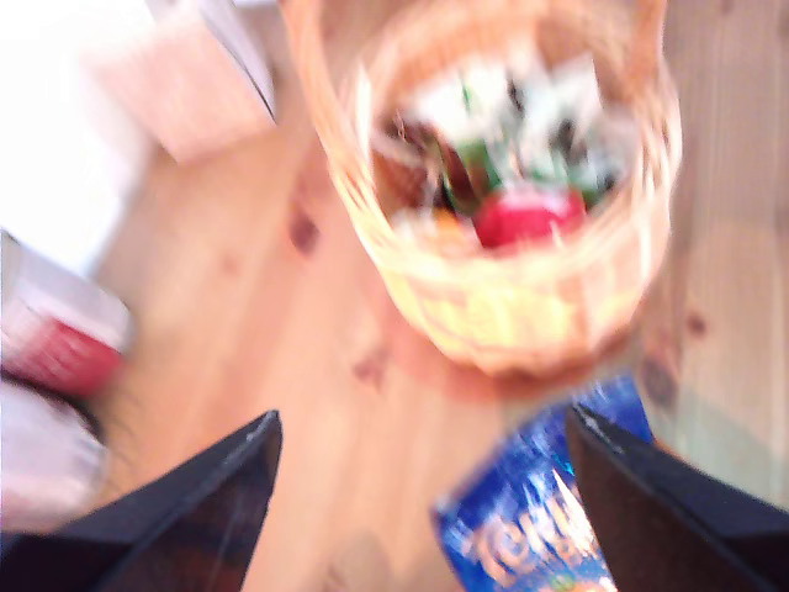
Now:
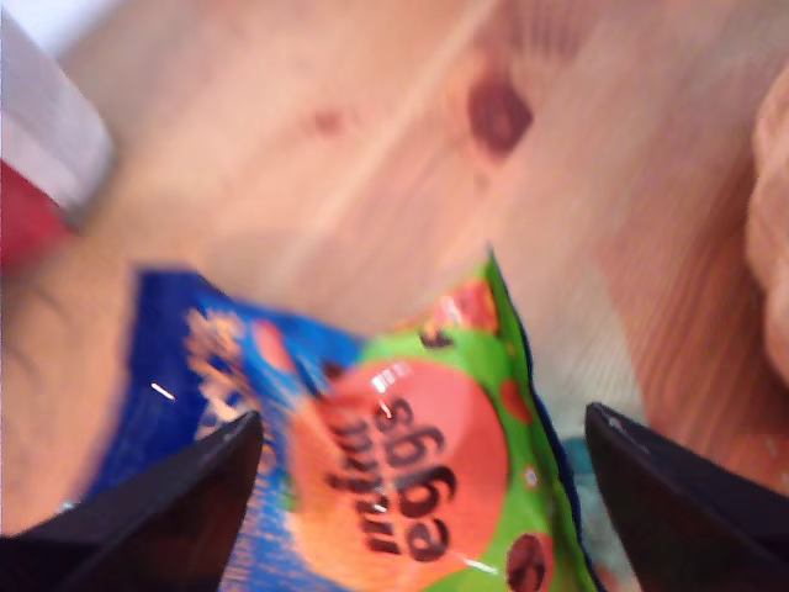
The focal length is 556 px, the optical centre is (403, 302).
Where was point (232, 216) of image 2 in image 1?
[199, 323]
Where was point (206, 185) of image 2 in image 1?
[184, 313]
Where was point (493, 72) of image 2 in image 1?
[300, 217]
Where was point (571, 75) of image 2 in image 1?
[334, 208]
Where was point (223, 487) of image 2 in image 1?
on the gripper
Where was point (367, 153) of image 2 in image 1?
[253, 273]
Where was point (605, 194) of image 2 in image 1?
[355, 256]
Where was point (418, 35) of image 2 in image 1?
[264, 211]
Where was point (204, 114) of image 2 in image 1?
[175, 281]
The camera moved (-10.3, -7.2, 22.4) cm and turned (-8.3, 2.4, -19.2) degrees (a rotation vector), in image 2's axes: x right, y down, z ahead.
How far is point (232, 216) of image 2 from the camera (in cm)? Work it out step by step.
Match in image 1: (199, 323)
Lens distortion: small
Corrected for the turn = (199, 323) rotated by (8.3, -2.4, 19.2) degrees = (188, 169)
Shift in y = 169 − 216 = -47 px
Pixels from centre = 169 − 302 = -133 px
Depth = (focal length × move down − pixels from centre × move ahead) / shift = (556 × (-7.2) − (-133) × 22.4) / (-47) = (-4003.2 − (-2979.2)) / (-47) = -1024 / (-47) = 21.8 cm
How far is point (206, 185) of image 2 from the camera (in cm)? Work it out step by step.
Match in image 1: (184, 313)
Lens distortion: small
Corrected for the turn = (184, 313) rotated by (8.3, -2.4, 19.2) degrees = (176, 154)
Shift in y = 154 − 185 = -31 px
Pixels from centre = 154 − 302 = -148 px
Depth = (focal length × move down − pixels from centre × move ahead) / shift = (556 × (-7.2) − (-148) × 22.4) / (-31) = (-4003.2 − (-3315.2)) / (-31) = -688 / (-31) = 22.2 cm
